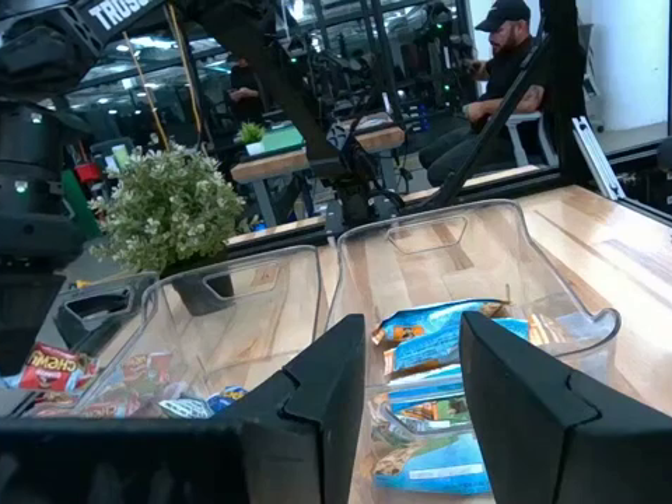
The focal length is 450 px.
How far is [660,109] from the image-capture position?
316.4 cm

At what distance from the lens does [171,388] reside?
446mm

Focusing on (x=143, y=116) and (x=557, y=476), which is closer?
(x=557, y=476)

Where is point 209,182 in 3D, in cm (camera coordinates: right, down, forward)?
(-15.6, -8.6, 57.8)

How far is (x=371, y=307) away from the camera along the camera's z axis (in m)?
0.517

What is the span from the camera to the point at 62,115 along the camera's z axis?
0.395m

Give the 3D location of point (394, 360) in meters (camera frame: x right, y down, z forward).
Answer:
(0.051, 0.094, 0.389)

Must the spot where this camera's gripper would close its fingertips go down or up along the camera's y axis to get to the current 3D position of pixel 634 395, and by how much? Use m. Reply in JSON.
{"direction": "down", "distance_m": 0.078}

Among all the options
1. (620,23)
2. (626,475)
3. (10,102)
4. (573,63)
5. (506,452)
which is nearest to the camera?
(626,475)

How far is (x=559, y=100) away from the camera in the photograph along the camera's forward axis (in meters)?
0.671

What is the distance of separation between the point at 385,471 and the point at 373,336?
0.162 m

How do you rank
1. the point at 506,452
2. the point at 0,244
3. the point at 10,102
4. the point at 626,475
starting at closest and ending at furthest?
1. the point at 626,475
2. the point at 506,452
3. the point at 0,244
4. the point at 10,102

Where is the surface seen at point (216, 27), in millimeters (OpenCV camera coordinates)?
(-137, -260, 538)

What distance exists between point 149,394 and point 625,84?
3.967 m

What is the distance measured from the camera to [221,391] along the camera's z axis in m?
0.431

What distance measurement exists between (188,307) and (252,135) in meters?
1.770

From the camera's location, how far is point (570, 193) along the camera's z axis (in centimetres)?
68.2

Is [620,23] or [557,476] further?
[620,23]

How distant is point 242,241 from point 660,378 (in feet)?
2.151

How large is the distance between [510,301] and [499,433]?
1.298ft

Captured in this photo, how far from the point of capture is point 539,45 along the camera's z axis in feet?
2.124

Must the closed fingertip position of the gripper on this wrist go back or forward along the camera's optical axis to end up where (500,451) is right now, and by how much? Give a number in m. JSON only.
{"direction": "back", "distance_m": 0.030}

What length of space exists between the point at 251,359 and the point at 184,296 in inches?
4.85

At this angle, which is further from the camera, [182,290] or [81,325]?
[81,325]

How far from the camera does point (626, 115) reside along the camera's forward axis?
3.325 meters

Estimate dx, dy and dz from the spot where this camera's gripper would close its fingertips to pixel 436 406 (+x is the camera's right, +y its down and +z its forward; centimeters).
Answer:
(4.9, 8.5, 19.4)

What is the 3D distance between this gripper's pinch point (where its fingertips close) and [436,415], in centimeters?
21.7
